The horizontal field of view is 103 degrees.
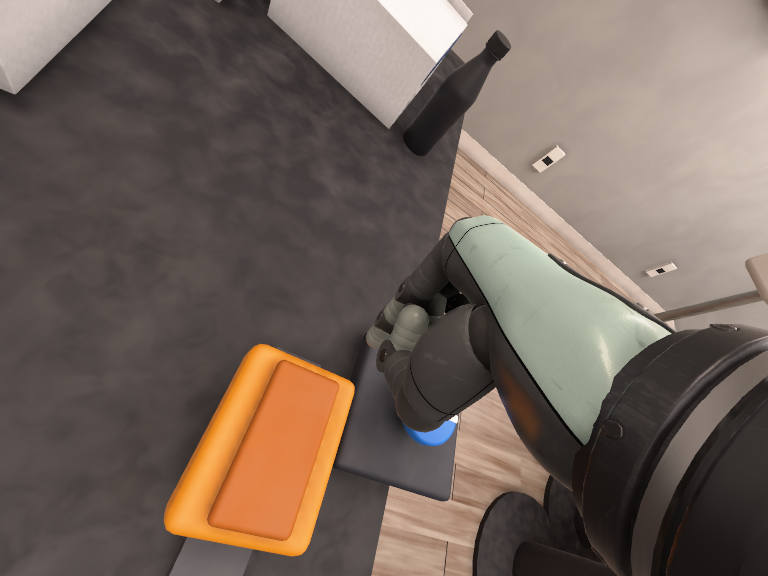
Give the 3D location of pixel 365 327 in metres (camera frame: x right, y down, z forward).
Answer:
(-0.024, 0.050, 0.390)

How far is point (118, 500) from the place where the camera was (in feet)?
0.736

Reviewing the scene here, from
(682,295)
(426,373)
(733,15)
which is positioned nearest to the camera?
(426,373)

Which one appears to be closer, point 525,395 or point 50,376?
point 525,395

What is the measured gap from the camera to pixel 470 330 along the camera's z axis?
3.83 inches

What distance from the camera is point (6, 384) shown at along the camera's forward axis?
0.216m

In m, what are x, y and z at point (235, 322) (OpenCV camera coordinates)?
(-0.150, 0.035, 0.310)

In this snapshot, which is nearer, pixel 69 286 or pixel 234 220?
pixel 69 286

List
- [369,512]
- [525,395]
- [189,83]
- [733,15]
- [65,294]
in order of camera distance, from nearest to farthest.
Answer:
[525,395] < [65,294] < [369,512] < [189,83] < [733,15]

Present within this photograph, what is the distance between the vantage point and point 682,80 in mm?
1789

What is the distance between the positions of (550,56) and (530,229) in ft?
3.922

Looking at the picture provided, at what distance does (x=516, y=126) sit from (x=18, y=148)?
8.365ft

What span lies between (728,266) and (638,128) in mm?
1762

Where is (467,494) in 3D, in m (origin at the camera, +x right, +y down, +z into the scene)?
(0.369, 0.912, 1.354)

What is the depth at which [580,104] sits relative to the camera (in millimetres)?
2008

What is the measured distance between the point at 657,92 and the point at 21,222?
2776mm

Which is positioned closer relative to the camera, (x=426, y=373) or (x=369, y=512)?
(x=426, y=373)

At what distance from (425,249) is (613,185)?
265.4 centimetres

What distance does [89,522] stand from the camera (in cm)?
21.3

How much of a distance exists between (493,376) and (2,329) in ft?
1.110

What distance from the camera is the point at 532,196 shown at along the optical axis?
2632 mm

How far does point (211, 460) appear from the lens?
206 millimetres

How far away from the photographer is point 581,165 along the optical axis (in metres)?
2.325
